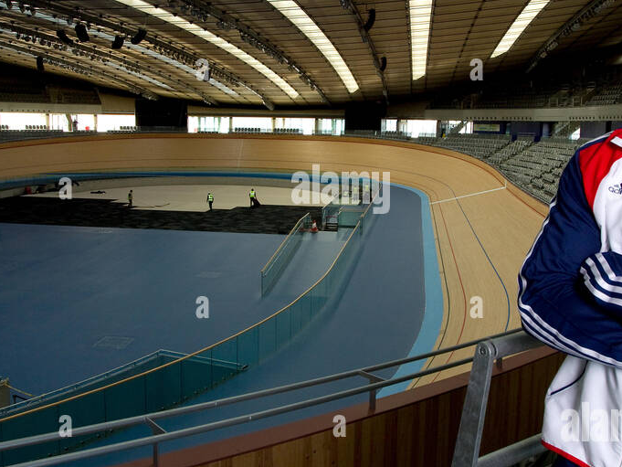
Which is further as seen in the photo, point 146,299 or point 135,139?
point 135,139

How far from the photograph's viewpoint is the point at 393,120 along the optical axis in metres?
53.7

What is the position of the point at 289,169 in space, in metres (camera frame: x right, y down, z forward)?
(-1.34, -4.31, 37.90)

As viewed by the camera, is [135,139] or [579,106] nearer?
[579,106]

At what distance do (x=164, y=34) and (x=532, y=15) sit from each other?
56.4ft

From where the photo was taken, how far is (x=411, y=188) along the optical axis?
30639mm

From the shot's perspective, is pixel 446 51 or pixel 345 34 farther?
pixel 446 51

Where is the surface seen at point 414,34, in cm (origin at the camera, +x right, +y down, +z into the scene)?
(466, -890, 2482)

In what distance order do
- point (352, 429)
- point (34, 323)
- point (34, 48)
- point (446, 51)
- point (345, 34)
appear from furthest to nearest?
point (34, 48)
point (446, 51)
point (345, 34)
point (34, 323)
point (352, 429)

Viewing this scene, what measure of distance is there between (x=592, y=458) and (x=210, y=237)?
21233mm

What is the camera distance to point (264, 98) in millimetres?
52282

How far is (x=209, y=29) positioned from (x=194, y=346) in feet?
58.8

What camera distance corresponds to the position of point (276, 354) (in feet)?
34.1

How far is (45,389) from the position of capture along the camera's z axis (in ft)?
32.2

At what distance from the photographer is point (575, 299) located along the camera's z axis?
1345 millimetres

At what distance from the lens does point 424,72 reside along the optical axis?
35.9 m

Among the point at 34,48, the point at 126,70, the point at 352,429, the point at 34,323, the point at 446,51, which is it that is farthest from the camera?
the point at 126,70

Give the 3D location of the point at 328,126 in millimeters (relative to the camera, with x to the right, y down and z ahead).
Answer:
(1966, -11342, 59456)

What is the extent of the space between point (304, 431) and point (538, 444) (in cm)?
179

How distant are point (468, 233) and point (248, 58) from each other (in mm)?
22032

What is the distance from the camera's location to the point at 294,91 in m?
47.0

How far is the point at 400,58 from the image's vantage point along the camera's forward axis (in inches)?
1231

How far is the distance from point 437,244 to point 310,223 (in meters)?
5.86
